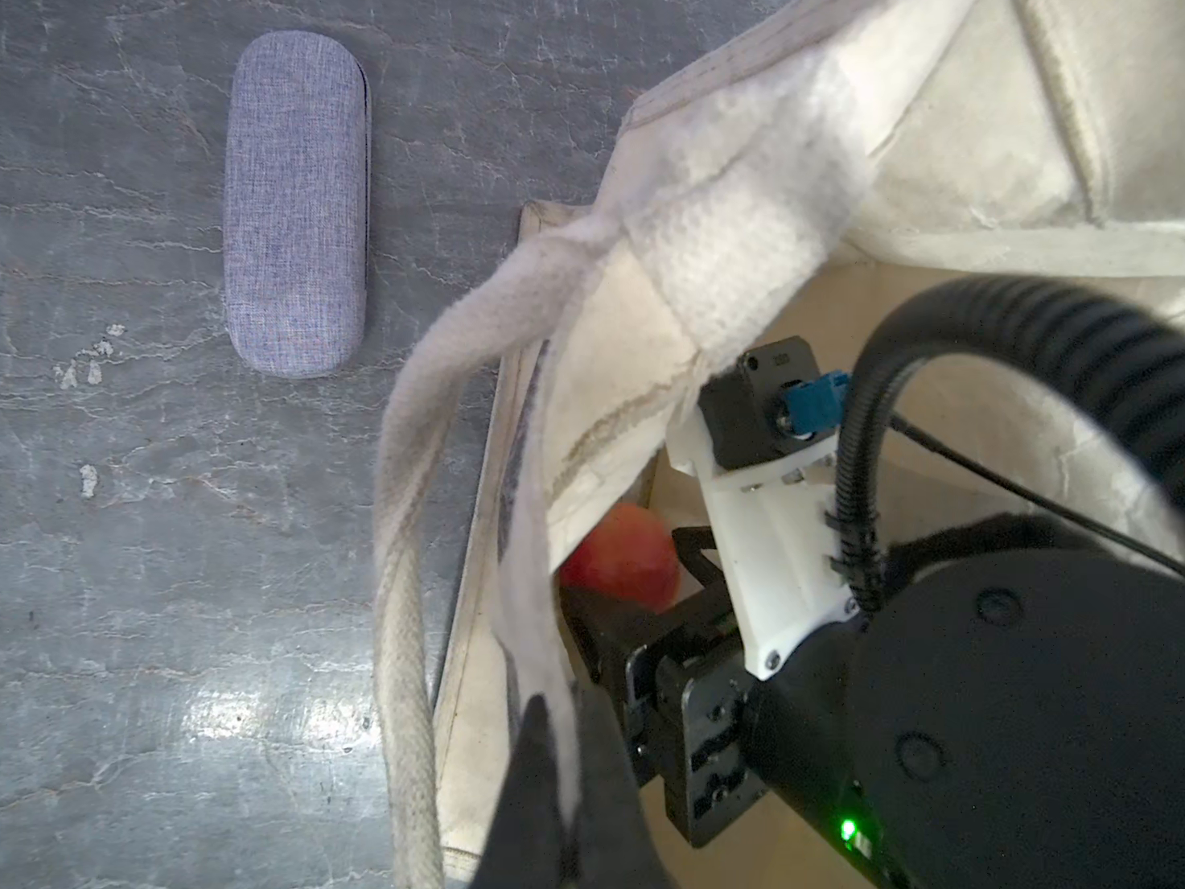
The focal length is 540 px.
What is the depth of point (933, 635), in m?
0.091
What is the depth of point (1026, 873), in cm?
7.0
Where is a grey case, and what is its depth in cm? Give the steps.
Position in the image: (297, 152)
Endpoints: (292, 377), (299, 31)
Size in the image = √((299 - 292)² + (377 - 31)²) = 346 px
True size ≈ 15.8 cm
Distance from the camera = focal length · true size / size in the image = 540 · 15.8 / 346 = 24.7 cm
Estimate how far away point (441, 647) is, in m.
0.307
